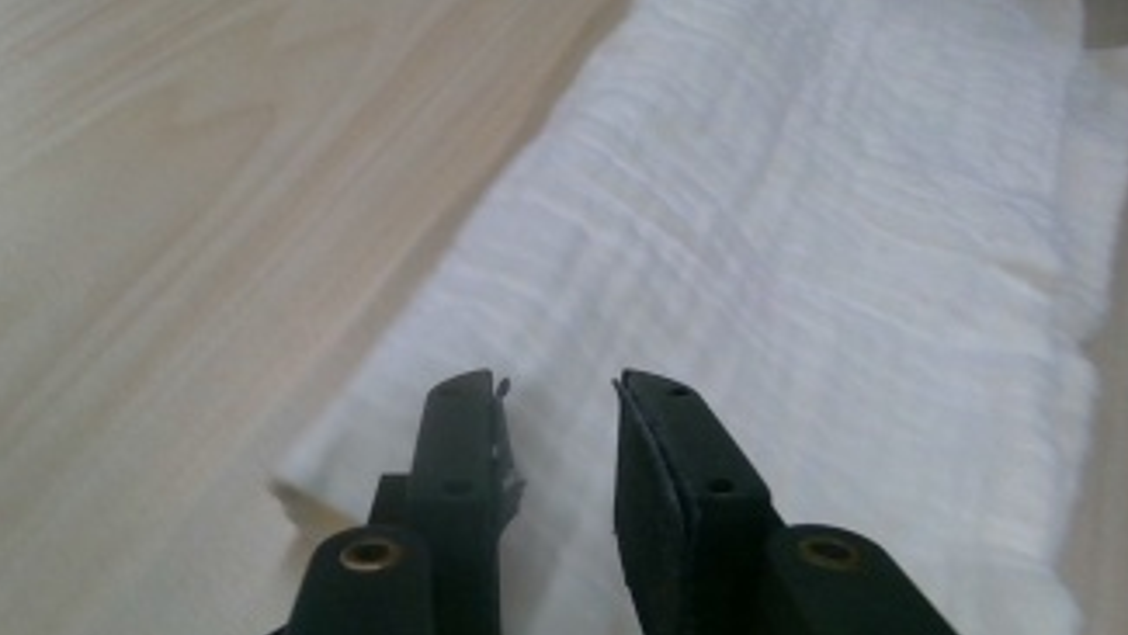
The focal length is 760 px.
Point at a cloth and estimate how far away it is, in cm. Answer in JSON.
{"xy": [796, 223], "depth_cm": 18.7}
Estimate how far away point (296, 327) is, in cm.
15.2
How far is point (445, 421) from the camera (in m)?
0.093
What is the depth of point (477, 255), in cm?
16.5
